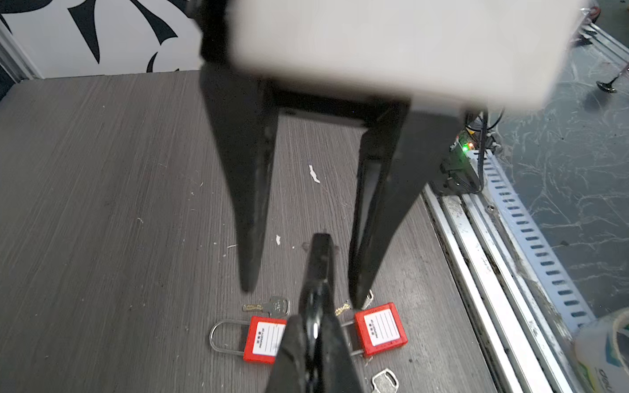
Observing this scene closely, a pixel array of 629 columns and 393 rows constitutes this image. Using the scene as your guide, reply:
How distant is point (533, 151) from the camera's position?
48.2cm

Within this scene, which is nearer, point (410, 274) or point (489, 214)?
point (410, 274)

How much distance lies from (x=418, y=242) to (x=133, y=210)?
1.285ft

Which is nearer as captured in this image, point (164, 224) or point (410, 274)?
point (410, 274)

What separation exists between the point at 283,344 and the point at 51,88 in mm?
732

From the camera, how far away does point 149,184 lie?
1.449 ft

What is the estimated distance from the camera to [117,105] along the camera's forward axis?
20.96 inches

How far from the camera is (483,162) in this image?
0.427 m

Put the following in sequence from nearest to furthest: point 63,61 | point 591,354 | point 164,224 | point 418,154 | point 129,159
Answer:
point 418,154
point 591,354
point 164,224
point 129,159
point 63,61

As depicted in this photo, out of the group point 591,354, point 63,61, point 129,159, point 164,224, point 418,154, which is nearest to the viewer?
point 418,154

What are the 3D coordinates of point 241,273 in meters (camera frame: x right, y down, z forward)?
(-0.027, 0.026, 0.115)

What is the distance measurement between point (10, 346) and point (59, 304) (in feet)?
0.162

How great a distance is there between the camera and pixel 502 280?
14.94 inches

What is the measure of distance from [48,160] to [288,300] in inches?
17.20

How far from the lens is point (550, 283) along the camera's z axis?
371 mm

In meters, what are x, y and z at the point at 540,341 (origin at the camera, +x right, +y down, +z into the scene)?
(0.243, 0.144, 0.341)

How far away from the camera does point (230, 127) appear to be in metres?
0.094

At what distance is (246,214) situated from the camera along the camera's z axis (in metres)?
0.105

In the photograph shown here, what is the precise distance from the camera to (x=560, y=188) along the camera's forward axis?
0.443 m

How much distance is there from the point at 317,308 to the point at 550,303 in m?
0.383

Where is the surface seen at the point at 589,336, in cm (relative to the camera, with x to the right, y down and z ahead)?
(27.6, 13.0, 31.7)

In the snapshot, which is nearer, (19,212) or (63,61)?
(19,212)

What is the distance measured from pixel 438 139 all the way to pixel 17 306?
475 mm
